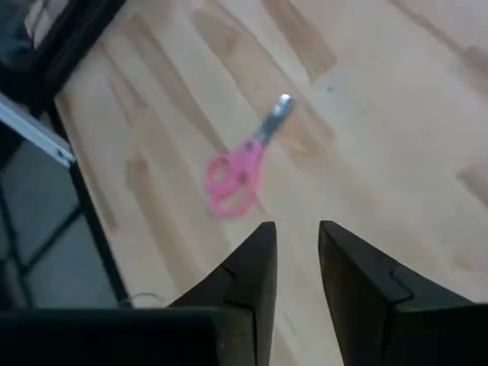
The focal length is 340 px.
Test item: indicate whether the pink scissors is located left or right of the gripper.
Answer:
left
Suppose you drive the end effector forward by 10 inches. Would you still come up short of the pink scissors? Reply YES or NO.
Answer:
NO
